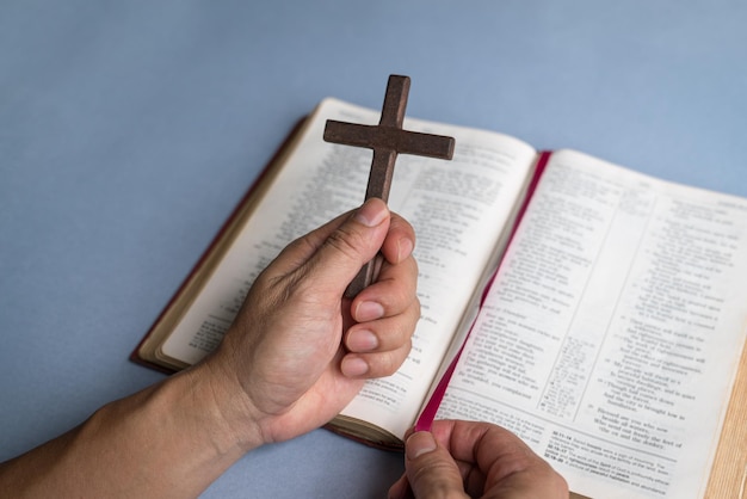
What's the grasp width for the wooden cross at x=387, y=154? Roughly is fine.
6cm.

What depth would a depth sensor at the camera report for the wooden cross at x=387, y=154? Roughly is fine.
56cm.

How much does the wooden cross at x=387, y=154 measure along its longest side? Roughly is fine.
10cm.

